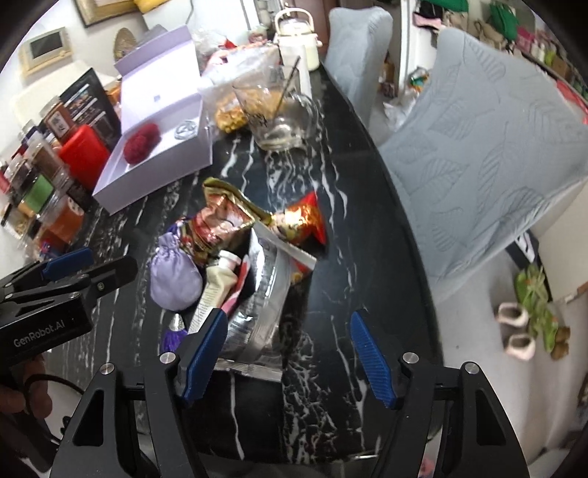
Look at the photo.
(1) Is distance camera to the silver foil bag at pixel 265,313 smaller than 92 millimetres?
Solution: no
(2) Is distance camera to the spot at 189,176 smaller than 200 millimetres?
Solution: no
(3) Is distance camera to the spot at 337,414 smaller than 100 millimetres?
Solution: no
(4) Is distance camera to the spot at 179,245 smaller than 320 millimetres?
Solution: yes
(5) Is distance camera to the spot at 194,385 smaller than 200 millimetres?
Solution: yes
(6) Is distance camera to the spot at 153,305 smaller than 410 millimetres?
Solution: yes
